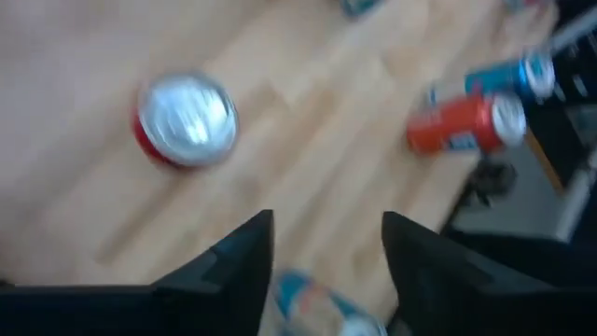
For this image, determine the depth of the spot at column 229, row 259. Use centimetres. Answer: 6.9 centimetres
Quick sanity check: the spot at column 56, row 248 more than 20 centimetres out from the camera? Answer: yes
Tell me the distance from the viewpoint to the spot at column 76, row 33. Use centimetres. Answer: 25.6 centimetres
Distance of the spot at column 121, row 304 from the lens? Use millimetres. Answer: 35 millimetres
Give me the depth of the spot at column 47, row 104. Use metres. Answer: 0.248 metres
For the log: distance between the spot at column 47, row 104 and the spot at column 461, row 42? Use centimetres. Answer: 52.8 centimetres
